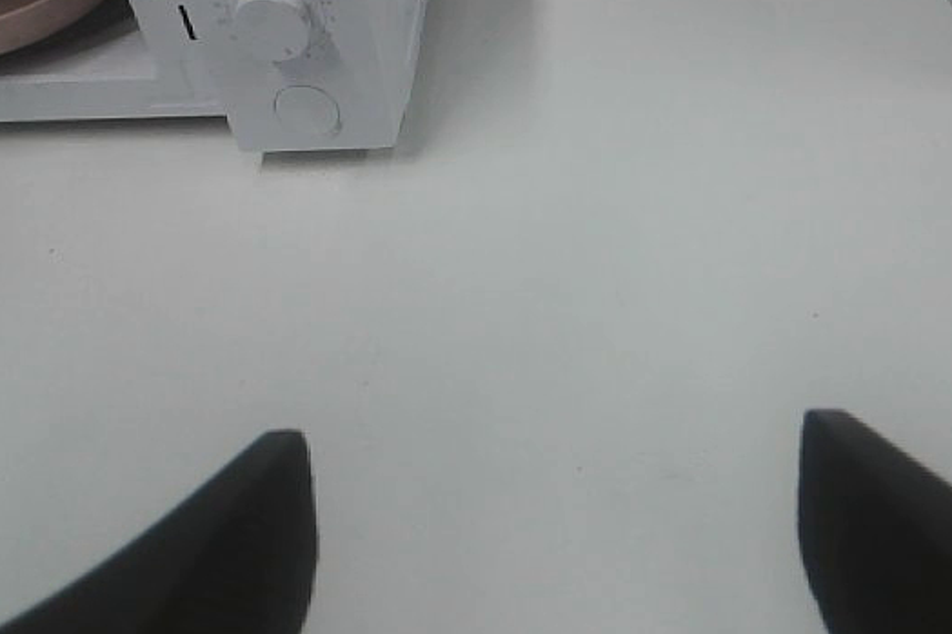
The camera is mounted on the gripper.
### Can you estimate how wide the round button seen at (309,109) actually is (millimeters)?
34 millimeters, roughly.

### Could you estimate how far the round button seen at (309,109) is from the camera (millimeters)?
491 millimeters, roughly.

